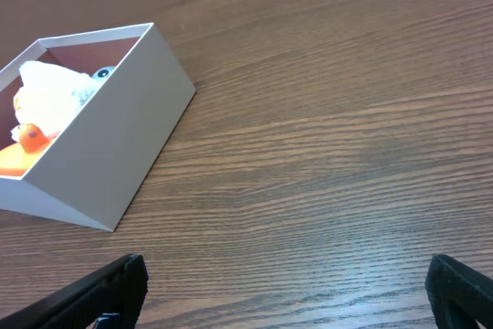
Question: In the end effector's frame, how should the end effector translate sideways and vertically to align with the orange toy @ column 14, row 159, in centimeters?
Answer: Left 25.2 centimeters, down 3.9 centimeters.

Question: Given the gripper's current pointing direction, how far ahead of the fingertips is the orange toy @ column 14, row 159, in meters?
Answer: 0.177 meters.

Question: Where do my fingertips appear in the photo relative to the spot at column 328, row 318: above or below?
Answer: Above.

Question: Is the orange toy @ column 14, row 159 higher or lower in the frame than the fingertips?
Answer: Higher.

